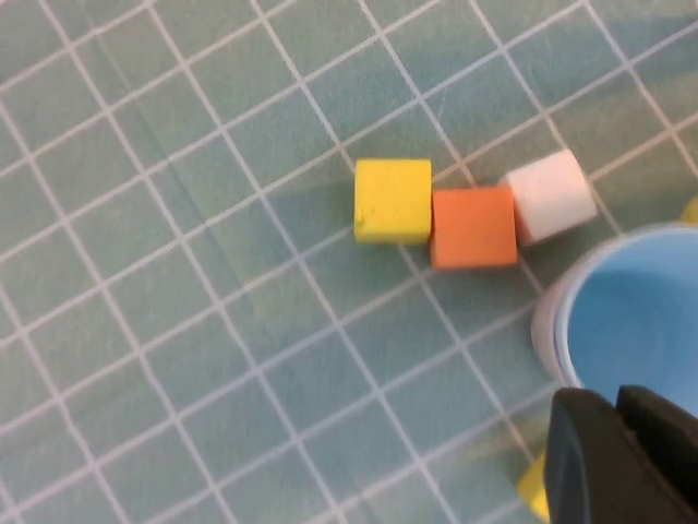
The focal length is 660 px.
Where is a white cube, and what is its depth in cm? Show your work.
Pixel: (549, 197)
Opposite edges: (515, 210), (586, 180)
Size in pixels = sqrt((586 - 515)^2 + (210 - 180)^2) = 77 px
Actual size: about 3.5 cm
Depth = focal length * actual size / size in pixels = 660 * 3.5 / 77 = 30.0 cm
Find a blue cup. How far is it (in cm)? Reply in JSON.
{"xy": [634, 318], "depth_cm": 31.3}
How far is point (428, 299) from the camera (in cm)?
34.6
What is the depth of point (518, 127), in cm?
35.6
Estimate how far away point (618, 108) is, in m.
0.355
